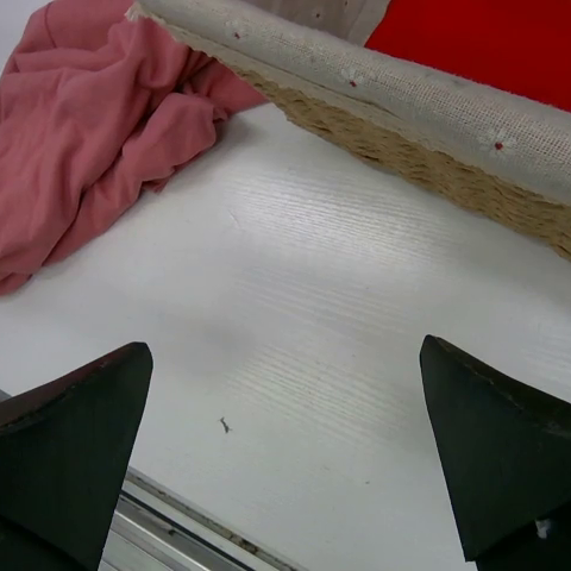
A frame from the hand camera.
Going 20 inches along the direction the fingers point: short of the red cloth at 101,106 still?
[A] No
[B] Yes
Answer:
[A]
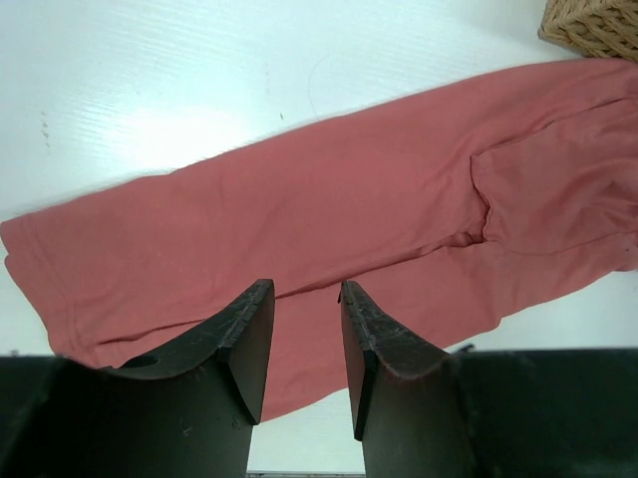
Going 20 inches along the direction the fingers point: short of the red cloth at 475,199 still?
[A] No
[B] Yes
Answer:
[A]
